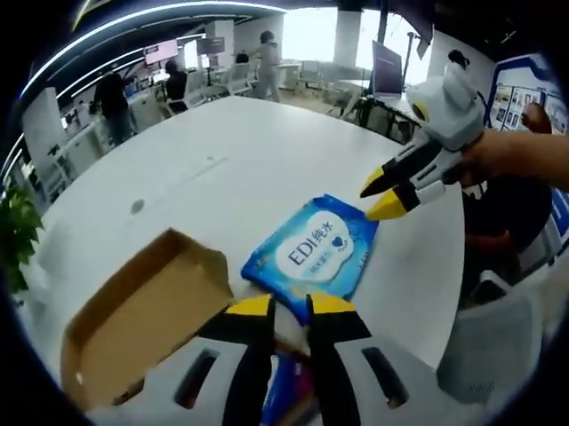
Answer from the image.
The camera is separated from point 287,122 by 58.4 centimeters.
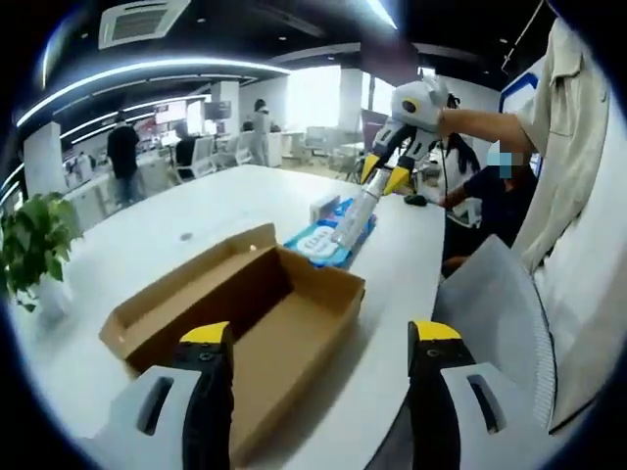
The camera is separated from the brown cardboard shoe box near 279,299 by 33.6 centimeters.
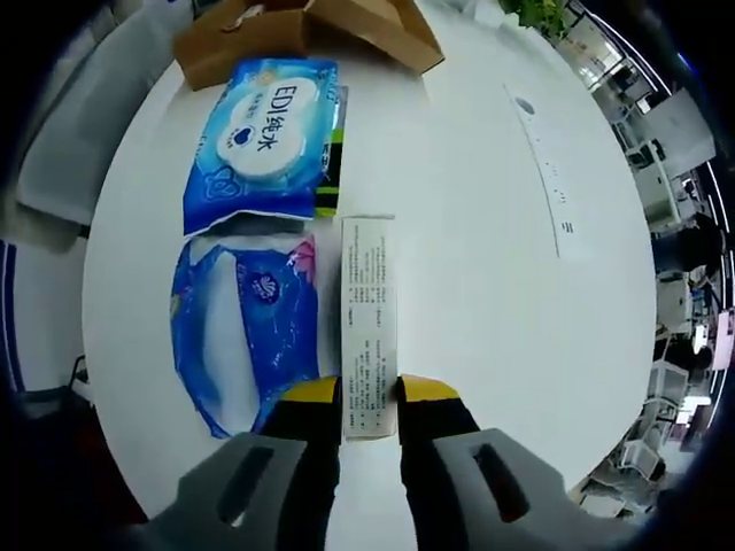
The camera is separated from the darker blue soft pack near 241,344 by 10.6 centimeters.
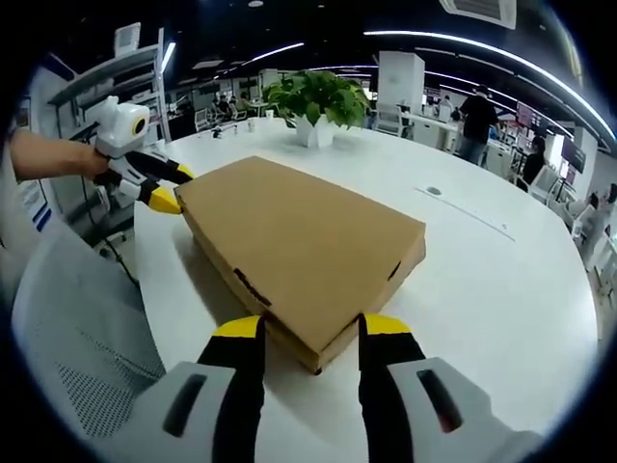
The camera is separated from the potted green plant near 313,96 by 55.1 centimeters.
